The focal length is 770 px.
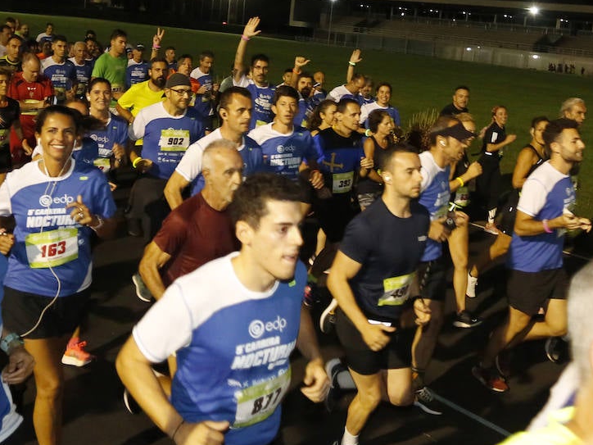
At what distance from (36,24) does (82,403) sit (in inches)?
2187

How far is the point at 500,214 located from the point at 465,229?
11.2ft

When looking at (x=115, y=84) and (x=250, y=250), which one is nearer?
(x=250, y=250)

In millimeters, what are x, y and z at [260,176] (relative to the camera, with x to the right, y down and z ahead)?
(-164, -208, 3487)

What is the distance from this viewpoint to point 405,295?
5.36m

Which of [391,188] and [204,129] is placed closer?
[391,188]

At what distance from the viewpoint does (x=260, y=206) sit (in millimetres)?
3268

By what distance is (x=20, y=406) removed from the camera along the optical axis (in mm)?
4903

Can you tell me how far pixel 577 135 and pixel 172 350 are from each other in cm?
482

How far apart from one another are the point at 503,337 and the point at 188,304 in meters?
4.50

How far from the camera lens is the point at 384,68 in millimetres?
48333

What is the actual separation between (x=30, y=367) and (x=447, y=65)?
55454mm

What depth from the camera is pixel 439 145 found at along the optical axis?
23.0 ft

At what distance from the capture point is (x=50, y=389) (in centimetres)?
455

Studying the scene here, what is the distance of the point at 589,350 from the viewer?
1451mm

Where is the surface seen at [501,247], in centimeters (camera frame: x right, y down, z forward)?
(223, 28, 882)

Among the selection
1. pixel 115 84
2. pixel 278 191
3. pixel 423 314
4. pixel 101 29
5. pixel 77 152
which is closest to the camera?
pixel 278 191

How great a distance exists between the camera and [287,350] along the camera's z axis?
11.3 ft

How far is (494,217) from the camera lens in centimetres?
1294

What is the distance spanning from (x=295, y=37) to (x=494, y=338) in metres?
74.6

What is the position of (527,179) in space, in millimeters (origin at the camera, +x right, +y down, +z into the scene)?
(1968, -369, 6934)

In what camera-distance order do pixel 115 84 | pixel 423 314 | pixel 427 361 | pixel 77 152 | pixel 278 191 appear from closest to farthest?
1. pixel 278 191
2. pixel 423 314
3. pixel 427 361
4. pixel 77 152
5. pixel 115 84

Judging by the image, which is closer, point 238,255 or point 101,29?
point 238,255
